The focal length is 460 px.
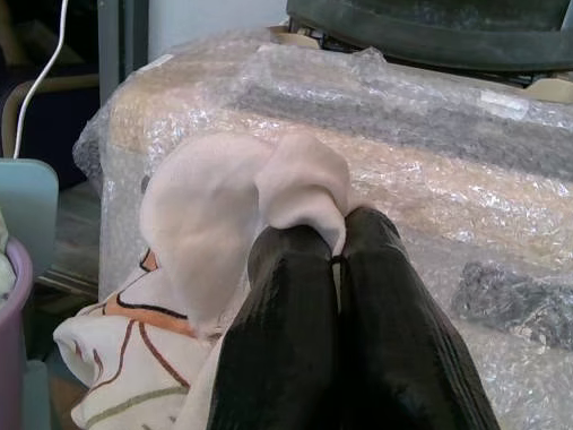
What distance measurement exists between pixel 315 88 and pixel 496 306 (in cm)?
20.9

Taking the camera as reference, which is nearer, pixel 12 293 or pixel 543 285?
pixel 543 285

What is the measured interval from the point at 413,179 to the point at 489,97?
0.341ft

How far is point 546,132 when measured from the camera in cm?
33.3

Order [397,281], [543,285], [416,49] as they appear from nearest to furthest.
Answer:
[397,281], [543,285], [416,49]

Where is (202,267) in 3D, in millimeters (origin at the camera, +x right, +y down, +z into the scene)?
(-18, 11, 100)

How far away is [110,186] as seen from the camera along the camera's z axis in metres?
0.406

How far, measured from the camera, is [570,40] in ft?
1.789

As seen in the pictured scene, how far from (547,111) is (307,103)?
18.2cm

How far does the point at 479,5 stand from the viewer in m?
0.565

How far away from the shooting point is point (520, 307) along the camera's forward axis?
307mm

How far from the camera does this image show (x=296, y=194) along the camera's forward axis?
0.083 m

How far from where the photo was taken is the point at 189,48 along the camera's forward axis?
1.380ft

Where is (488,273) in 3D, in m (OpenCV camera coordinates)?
(0.136, 0.039, 0.307)

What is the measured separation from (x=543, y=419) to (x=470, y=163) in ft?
0.606

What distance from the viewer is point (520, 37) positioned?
22.27 inches

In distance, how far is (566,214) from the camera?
11.46 inches

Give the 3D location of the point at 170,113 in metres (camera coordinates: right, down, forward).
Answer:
(-0.095, -0.082, 0.368)

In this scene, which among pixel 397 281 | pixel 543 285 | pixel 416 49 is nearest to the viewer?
pixel 397 281

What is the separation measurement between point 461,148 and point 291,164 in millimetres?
270

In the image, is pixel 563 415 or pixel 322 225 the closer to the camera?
pixel 322 225

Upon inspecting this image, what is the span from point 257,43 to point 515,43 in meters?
0.358

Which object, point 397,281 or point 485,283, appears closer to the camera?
point 397,281
